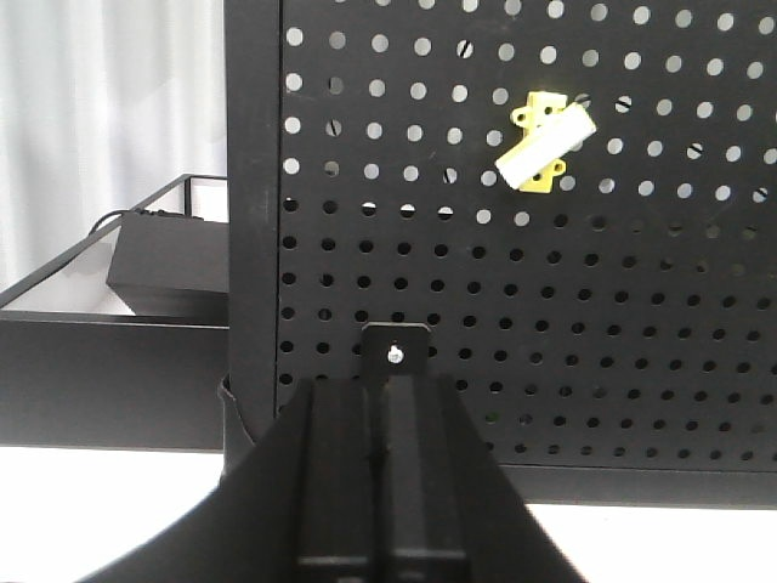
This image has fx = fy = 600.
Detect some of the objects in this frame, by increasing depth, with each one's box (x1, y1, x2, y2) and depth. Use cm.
yellow plastic bracket: [511, 91, 568, 193], 22.6 cm
black perforated metal panel: [277, 0, 777, 472], 25.9 cm
black metal frame: [0, 174, 228, 451], 29.5 cm
black box: [107, 213, 228, 323], 29.9 cm

